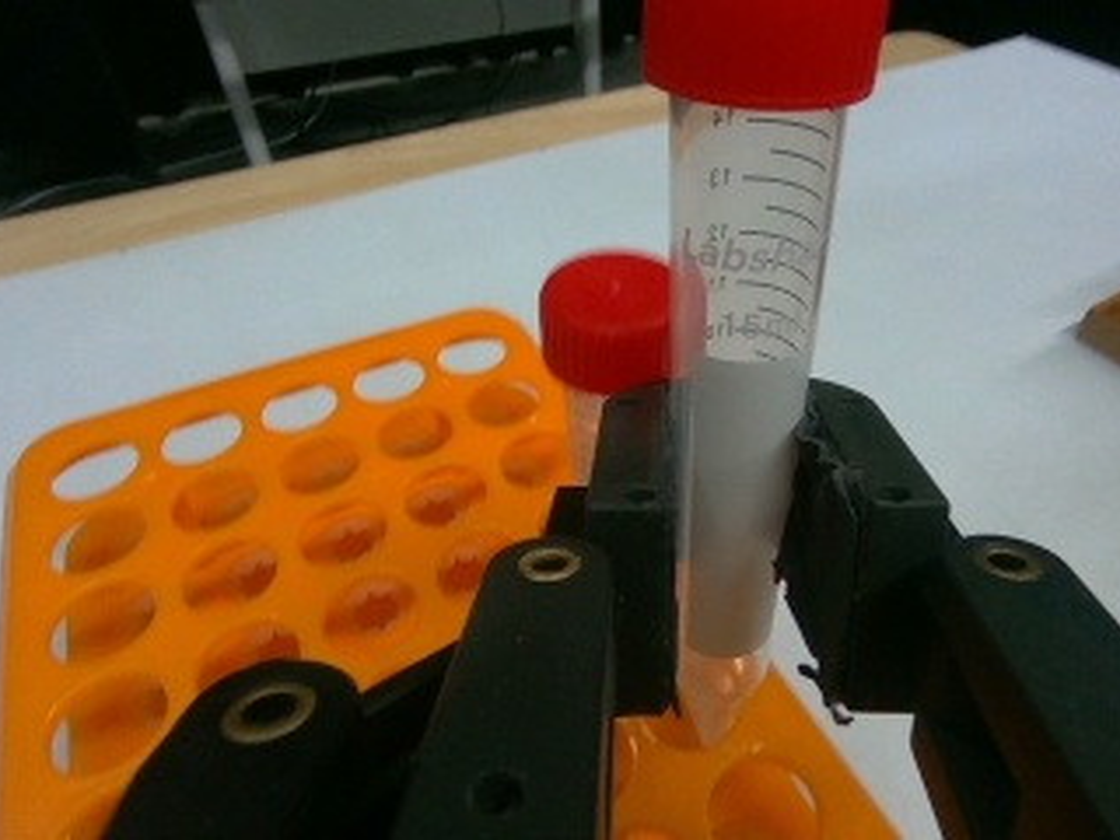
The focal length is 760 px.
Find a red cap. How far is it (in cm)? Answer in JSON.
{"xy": [747, 54], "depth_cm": 5.7}
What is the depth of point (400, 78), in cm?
204.3
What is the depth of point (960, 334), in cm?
29.9
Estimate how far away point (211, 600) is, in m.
0.152
